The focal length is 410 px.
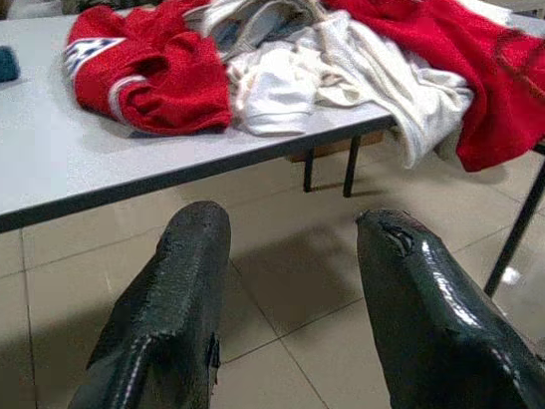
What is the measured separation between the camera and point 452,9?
0.592 m

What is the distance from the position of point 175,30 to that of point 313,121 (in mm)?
275

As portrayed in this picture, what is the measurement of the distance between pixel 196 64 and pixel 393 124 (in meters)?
0.209

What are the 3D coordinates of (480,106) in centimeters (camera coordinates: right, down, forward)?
(24.2, -11.4, 46.9)

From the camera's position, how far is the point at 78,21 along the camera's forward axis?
0.545 meters

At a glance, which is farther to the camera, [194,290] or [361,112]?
[361,112]

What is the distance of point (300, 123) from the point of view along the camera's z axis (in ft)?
1.228

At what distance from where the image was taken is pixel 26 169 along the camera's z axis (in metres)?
0.317

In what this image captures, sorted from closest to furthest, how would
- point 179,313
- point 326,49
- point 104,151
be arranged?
point 179,313 < point 104,151 < point 326,49

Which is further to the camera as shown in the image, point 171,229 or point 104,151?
point 104,151

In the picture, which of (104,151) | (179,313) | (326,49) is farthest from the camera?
(326,49)

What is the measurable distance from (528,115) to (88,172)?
1.619 ft

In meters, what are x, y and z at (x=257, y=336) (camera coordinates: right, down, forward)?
(-0.040, 0.337, 1.033)

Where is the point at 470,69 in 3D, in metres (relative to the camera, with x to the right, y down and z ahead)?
(0.233, -0.159, 0.472)

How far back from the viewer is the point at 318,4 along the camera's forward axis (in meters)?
0.507

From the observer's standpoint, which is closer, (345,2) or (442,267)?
(442,267)

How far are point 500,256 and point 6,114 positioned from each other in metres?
1.051

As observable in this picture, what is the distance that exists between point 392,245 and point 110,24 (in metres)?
0.572

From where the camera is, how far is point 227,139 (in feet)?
1.194

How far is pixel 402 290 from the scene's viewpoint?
0.240ft

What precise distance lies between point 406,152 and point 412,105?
0.049 metres

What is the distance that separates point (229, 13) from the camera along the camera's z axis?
45.8 cm

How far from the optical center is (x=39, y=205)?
0.280 meters
